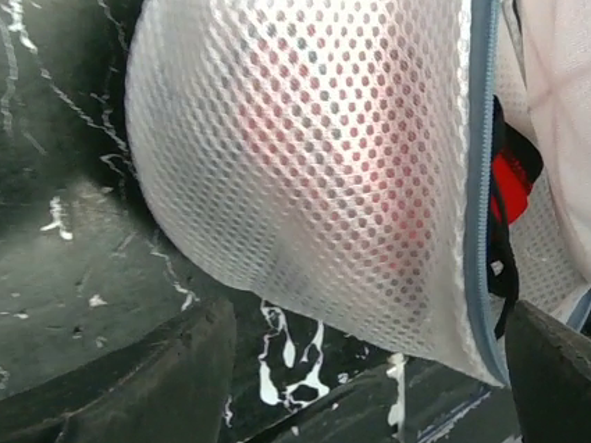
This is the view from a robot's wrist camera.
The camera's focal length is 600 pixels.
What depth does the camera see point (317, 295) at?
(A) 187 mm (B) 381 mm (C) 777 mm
(A) 187 mm
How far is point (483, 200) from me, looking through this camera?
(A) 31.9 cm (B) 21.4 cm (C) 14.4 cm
(C) 14.4 cm
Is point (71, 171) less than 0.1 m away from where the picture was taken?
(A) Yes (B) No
(B) No
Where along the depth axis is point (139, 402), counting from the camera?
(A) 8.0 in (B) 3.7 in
(B) 3.7 in
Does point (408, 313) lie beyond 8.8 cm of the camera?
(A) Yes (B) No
(A) Yes
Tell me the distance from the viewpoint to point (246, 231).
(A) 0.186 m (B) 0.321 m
(A) 0.186 m
